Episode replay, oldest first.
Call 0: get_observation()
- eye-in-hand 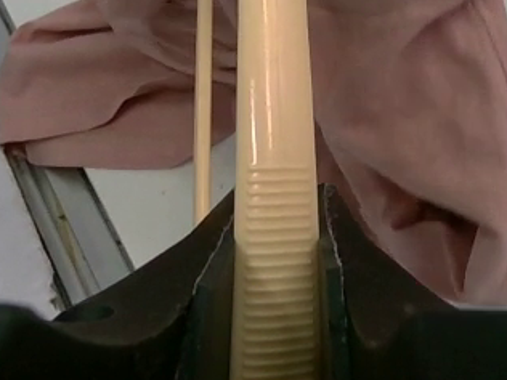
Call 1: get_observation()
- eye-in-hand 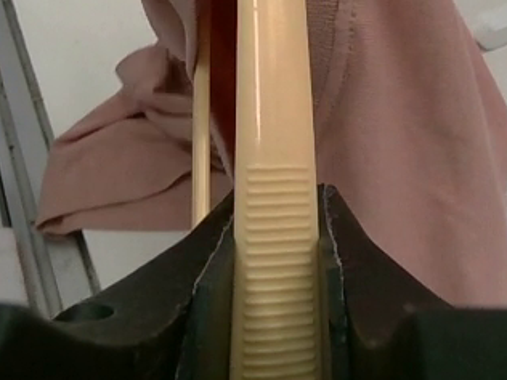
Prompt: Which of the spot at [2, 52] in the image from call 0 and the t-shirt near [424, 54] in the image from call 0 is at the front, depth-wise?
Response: the t-shirt near [424, 54] in the image from call 0

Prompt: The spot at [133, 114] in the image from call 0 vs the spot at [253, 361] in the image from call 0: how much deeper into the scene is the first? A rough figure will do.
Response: approximately 0.33 meters

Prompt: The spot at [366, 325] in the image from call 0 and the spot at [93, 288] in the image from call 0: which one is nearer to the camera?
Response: the spot at [366, 325] in the image from call 0

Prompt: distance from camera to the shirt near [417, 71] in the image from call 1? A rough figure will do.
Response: approximately 0.20 meters

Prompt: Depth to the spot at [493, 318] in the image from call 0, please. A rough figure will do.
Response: approximately 0.03 meters

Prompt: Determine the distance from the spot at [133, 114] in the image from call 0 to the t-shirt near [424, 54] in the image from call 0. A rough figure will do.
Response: approximately 0.28 meters

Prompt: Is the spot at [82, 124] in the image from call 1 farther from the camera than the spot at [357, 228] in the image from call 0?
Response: yes

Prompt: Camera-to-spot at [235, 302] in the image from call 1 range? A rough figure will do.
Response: approximately 0.10 meters

